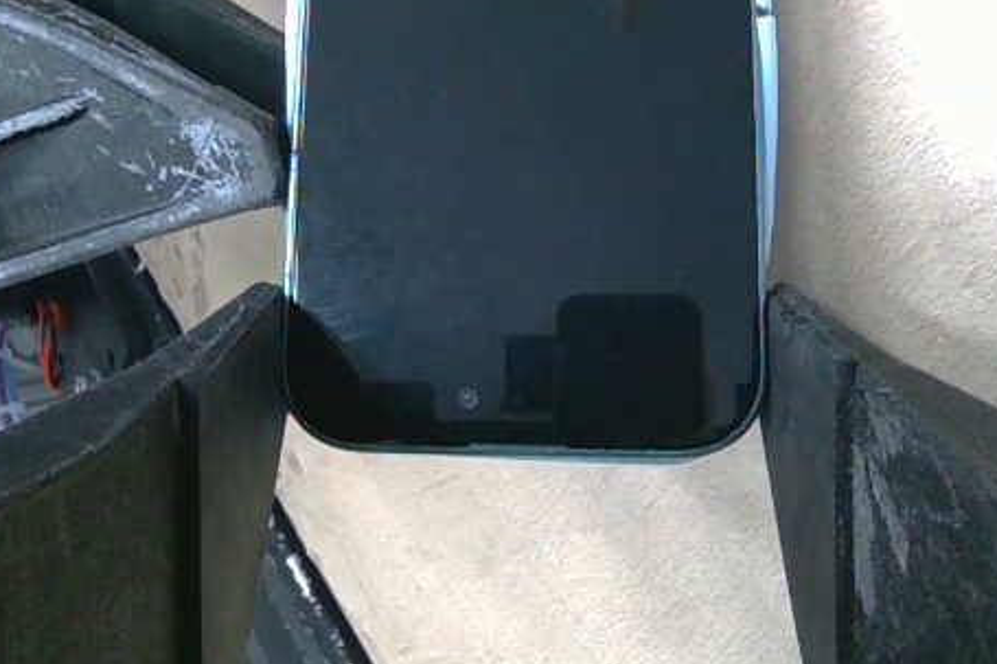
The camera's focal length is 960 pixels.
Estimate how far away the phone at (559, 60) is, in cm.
14.7
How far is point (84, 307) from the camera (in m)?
0.37
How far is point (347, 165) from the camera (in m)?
0.14
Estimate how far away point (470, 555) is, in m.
0.23
